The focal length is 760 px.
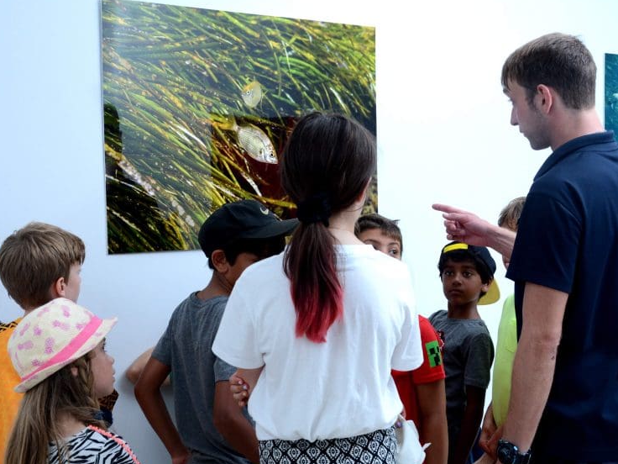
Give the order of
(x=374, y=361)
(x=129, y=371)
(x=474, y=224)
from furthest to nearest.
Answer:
(x=129, y=371) → (x=474, y=224) → (x=374, y=361)

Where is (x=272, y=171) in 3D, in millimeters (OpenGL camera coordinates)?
(-127, 212, -2662)

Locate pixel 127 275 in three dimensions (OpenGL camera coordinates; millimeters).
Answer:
(-575, -137, -2415)

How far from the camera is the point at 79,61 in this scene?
233cm

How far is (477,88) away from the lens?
3.26 metres

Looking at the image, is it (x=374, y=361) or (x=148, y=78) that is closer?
(x=374, y=361)

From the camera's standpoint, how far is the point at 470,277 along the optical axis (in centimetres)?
259

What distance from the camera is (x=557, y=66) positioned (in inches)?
68.3

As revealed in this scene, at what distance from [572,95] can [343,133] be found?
2.01 ft

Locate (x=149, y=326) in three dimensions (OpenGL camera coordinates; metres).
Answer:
(-0.52, -0.30, -2.46)

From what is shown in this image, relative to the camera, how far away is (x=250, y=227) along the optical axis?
2.10m

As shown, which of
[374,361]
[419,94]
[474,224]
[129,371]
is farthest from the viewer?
[419,94]

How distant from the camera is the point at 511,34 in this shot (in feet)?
10.9

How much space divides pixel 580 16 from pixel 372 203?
151 cm

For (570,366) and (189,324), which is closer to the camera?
(570,366)

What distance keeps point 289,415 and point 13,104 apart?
1.35m

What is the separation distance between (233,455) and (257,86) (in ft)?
4.08

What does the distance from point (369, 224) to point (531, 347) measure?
872mm

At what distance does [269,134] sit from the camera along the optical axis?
2.65m

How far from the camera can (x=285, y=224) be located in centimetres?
212

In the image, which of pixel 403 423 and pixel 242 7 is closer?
pixel 403 423

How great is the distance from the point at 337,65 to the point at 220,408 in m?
1.44

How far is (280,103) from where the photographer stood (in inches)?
106
